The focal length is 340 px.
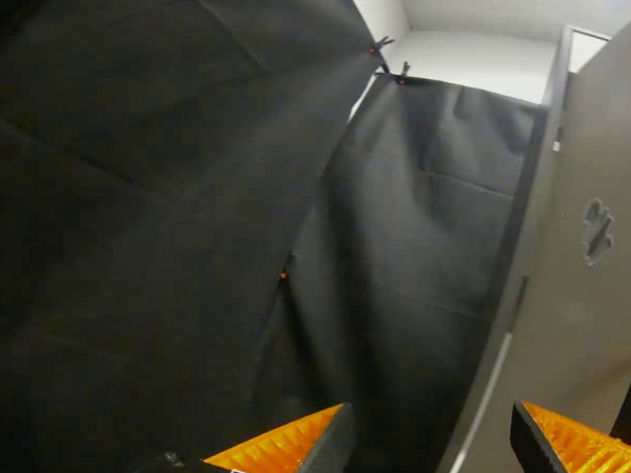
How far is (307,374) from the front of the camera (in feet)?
2.664

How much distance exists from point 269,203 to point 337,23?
25.53 inches

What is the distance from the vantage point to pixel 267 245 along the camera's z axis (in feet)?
2.849

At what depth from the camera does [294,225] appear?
0.935m

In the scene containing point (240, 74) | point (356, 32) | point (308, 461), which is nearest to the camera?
point (308, 461)

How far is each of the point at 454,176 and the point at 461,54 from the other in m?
1.383

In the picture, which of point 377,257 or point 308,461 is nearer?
point 308,461

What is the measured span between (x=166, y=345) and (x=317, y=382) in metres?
0.395

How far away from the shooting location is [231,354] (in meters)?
0.801

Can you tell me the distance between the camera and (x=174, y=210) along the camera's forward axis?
2.128 ft

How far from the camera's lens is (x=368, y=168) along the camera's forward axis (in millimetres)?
979

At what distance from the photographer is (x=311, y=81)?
873 mm

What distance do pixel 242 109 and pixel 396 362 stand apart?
2.557 feet

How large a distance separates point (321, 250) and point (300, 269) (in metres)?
0.080

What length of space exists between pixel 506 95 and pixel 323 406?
1.251 meters

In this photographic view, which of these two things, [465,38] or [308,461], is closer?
[308,461]

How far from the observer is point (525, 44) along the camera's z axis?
151.4cm

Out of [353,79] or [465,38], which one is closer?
[353,79]

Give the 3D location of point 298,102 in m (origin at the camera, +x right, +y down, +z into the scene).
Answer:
(-0.074, -0.404, 0.861)

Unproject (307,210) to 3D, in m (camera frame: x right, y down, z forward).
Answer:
(-0.026, -0.084, 0.964)

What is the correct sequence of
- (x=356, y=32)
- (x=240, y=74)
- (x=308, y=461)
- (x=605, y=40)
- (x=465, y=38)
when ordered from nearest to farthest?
(x=308, y=461)
(x=605, y=40)
(x=240, y=74)
(x=356, y=32)
(x=465, y=38)

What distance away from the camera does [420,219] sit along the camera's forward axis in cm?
88.4

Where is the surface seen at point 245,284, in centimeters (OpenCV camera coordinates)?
(-18.0, 13.0, 83.2)
